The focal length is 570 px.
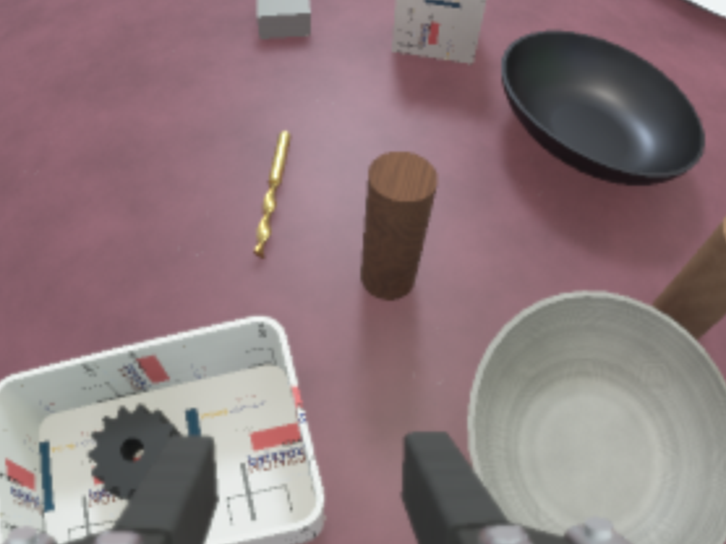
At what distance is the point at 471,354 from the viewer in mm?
304

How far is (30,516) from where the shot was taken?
0.222 m

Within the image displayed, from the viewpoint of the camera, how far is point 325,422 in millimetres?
279

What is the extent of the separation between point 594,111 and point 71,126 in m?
0.402

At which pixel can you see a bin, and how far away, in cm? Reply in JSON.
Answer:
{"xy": [194, 393], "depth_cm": 28.0}

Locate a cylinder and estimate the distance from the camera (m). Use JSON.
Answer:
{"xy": [395, 223], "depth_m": 0.263}

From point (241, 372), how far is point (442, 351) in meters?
0.107

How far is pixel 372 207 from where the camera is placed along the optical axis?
265 mm

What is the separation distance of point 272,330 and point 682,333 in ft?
0.703

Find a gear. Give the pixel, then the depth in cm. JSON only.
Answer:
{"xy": [126, 445], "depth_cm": 24.8}

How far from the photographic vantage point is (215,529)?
243 millimetres

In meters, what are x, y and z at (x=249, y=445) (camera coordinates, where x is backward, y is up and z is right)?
(-0.267, -0.084, -0.055)

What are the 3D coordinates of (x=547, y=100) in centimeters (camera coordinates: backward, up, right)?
(-42.2, 13.6, 14.3)

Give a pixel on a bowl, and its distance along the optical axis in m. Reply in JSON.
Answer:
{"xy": [609, 427], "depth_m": 0.281}

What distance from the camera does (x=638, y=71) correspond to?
415 millimetres

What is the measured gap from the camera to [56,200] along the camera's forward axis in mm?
354

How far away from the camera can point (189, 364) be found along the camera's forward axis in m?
0.268
